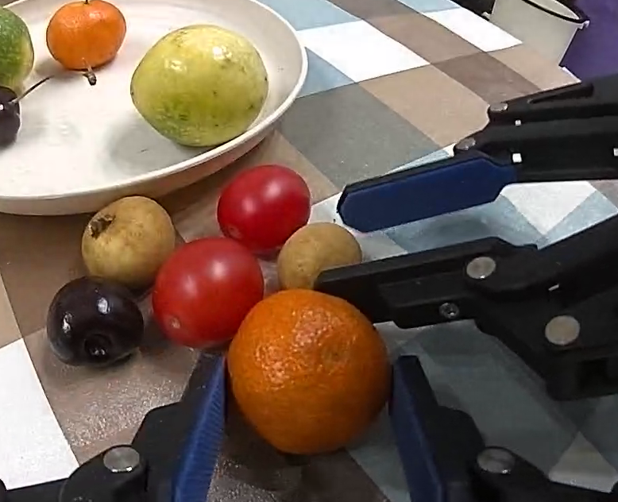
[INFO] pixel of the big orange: (310,369)
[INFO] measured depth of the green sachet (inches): not found
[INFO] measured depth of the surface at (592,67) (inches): 45.7
